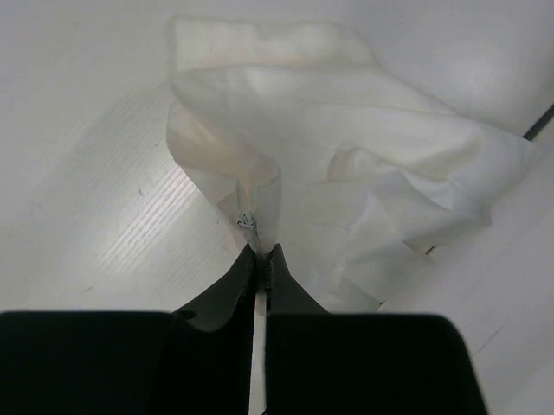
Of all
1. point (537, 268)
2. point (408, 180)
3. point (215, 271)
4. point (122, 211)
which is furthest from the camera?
point (537, 268)

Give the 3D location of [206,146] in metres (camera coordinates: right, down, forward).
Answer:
(-0.068, -0.062, 0.327)

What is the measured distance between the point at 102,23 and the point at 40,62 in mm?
67

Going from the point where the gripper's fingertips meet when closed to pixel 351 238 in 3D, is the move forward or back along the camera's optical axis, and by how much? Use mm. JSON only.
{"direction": "forward", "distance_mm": 173}

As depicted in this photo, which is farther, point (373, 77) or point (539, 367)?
point (539, 367)

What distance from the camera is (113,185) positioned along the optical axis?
0.332 meters

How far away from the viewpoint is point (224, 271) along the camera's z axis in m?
0.363

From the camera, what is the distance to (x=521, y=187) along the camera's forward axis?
0.397 metres

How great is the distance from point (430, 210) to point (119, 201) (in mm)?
302

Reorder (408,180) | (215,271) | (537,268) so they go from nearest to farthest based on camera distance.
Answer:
(408,180) < (215,271) < (537,268)

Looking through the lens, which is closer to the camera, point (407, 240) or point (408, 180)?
point (408, 180)

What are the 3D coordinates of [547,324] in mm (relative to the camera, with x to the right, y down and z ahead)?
(352, 148, 437)

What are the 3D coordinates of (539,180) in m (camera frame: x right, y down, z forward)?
(0.312, -0.036, 0.399)

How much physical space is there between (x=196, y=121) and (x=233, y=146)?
0.047m

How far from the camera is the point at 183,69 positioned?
0.324m

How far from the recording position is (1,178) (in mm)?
316

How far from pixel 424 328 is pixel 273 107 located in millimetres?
316

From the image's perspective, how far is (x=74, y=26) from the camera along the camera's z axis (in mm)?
306

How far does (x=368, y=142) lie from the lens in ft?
1.078

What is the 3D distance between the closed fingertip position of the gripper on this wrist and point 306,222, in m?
0.170

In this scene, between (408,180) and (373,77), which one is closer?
(408,180)

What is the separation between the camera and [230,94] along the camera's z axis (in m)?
0.326

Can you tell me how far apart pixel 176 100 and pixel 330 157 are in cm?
15.9

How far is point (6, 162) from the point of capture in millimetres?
315

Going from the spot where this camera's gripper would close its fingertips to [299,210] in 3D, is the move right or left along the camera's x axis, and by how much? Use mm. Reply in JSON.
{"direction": "right", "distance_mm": 26}

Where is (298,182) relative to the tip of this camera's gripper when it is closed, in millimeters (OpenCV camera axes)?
(26, -43, 176)

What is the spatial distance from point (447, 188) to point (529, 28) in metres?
0.219
